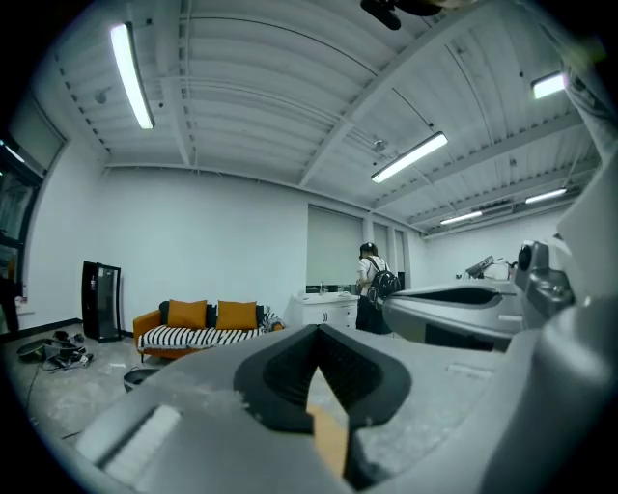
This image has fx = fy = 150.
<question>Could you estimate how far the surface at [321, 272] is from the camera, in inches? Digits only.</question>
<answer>107.7</answer>
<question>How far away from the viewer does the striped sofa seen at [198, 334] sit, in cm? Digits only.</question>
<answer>125.2</answer>
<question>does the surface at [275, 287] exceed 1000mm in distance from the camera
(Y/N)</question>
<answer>Y</answer>
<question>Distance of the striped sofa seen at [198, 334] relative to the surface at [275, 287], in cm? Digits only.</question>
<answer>124.5</answer>
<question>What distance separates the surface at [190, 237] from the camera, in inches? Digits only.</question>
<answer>69.0</answer>
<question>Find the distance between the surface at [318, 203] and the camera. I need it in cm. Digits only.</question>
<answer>284.3</answer>
